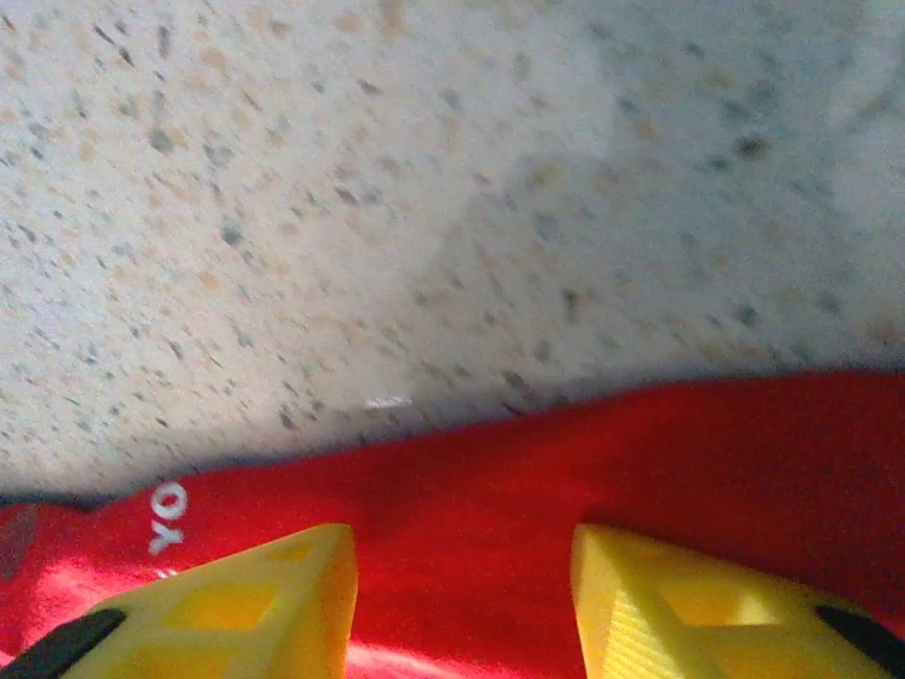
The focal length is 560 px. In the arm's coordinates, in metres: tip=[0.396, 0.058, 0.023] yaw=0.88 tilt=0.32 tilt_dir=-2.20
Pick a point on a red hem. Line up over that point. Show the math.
Red hem: at (566, 453)
Going straight down, the gripper lands at: (465, 545)
Error right in the picture: about 0.015 m
Error up in the picture: about 0.020 m
Picture right, in the arm's axes = (cos(yaw), sin(yaw)) = (cos(0.88), sin(0.88)) = (0.637, 0.771)
Picture up, in the arm's axes = (-sin(yaw), cos(yaw)) = (-0.771, 0.637)
Move = error right * picture right + error up * picture up = 0.015 * (0.637, 0.771) + 0.020 * (-0.771, 0.637) = (-0.006, 0.024) m
Goal = tip + move = (0.396, 0.058) + (-0.006, 0.024) = (0.390, 0.082) m
Distance to move = sqrt((-0.006)^2 + 0.024^2) = 0.025 m
Lined up before moving (within 0.02 m)? 0.025 >= 0.02, so no
